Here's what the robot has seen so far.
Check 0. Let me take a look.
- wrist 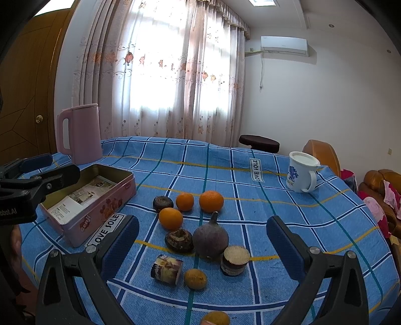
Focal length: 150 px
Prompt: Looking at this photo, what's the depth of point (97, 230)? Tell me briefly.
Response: Point (97, 230) sits about 7.9 in away.

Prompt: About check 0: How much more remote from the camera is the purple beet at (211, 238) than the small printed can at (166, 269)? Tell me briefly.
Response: Something like 1.5 in.

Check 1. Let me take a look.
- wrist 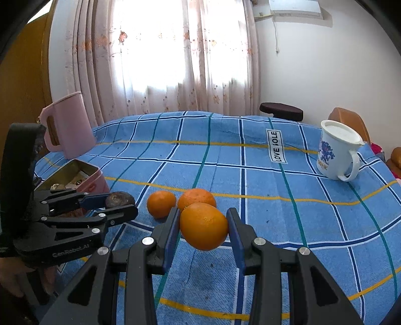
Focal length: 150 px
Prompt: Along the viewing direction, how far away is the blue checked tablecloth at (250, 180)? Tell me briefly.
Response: 9.6 in or so.

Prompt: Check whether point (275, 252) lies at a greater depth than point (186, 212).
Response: No.

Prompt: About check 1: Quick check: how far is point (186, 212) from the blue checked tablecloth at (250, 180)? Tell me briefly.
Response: Looks like 6.3 in.

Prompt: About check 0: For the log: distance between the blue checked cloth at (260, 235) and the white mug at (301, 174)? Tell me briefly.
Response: Approximately 9.3 in.

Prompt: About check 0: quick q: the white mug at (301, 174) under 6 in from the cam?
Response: No.

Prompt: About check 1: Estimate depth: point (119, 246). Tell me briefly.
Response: I'd estimate 5.9 in.

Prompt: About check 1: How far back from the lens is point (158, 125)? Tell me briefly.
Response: Its depth is about 15.9 in.

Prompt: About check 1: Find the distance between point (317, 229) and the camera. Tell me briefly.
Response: 5.8 in.

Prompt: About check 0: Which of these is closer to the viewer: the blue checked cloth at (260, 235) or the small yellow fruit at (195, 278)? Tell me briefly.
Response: The small yellow fruit is nearer.

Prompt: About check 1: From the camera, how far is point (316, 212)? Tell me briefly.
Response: It's roughly 6.6 in from the lens.

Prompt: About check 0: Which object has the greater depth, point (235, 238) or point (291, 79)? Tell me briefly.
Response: Point (291, 79) is more distant.

